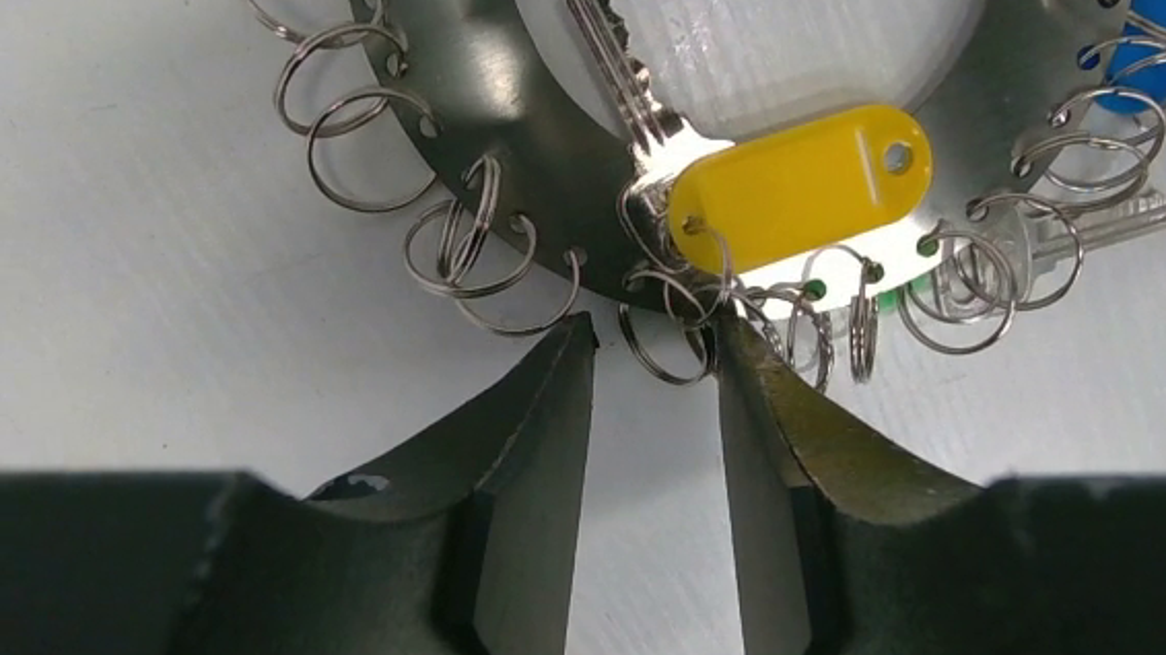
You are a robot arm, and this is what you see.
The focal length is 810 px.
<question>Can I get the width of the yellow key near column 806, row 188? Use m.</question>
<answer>0.022m</answer>
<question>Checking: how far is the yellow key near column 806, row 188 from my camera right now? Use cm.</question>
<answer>14.5cm</answer>
